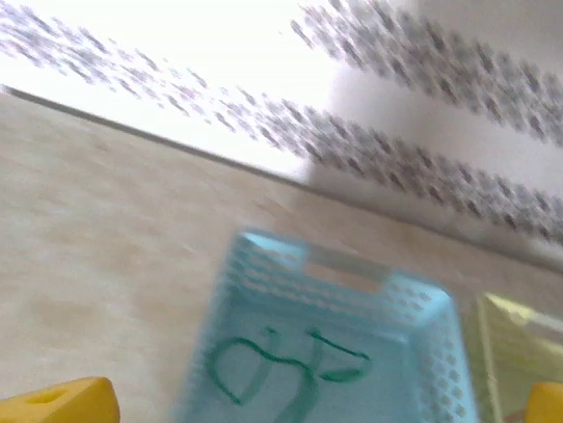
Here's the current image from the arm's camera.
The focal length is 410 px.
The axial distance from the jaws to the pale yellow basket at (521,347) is 27.9 cm.
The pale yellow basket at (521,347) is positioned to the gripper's right.
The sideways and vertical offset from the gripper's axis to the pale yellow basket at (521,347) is 21.7 cm right and 21.0 cm down.
